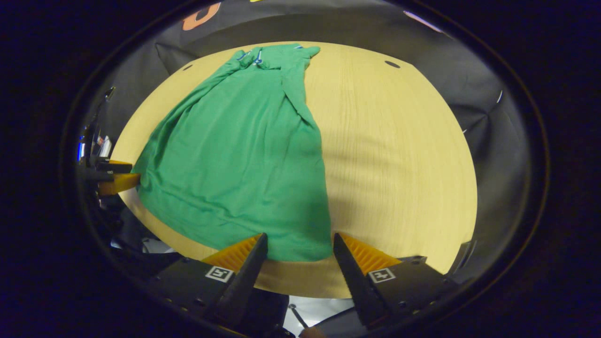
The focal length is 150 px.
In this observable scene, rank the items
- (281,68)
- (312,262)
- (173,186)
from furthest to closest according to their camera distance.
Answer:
1. (281,68)
2. (173,186)
3. (312,262)

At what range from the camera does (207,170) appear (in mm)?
158

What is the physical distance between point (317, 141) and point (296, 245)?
0.129 m

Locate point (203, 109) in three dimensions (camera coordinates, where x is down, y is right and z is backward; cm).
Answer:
(-12.8, -17.3, -19.8)

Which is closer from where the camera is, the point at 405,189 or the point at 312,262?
the point at 312,262

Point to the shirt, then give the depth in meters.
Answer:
(239, 150), 0.167 meters

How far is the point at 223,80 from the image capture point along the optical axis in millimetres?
234

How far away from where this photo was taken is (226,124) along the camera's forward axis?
18.3 centimetres

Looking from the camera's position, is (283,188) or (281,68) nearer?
(283,188)

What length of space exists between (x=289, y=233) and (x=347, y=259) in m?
0.062

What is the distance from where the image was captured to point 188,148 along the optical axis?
17.0cm

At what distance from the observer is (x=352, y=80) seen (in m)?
0.227

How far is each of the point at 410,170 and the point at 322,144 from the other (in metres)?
0.123

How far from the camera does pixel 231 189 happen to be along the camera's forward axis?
15.0 cm

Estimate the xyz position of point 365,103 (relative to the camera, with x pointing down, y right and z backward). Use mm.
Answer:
(-126, 103, -200)

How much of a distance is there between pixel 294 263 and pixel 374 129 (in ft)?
0.681

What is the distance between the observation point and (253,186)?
151 millimetres

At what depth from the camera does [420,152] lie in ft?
0.547
